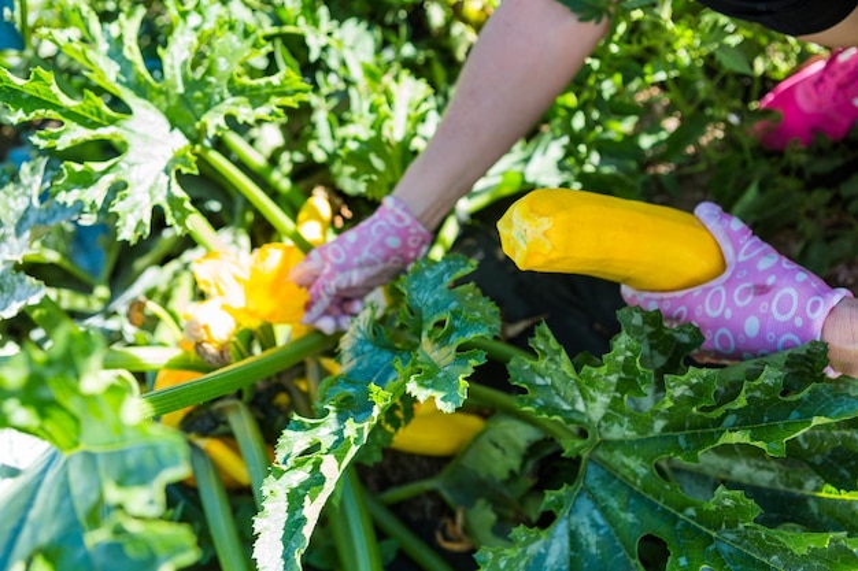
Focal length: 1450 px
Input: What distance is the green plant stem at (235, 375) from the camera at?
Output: 113.5 cm, roughly.
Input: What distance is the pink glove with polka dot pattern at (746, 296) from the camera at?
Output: 107.2 cm, roughly.
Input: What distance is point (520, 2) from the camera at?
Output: 114.4 cm, roughly.
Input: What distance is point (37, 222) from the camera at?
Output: 122.5 cm, roughly.
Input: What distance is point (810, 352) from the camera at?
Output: 102.9 cm, roughly.
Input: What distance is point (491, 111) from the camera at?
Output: 118.1 cm, roughly.
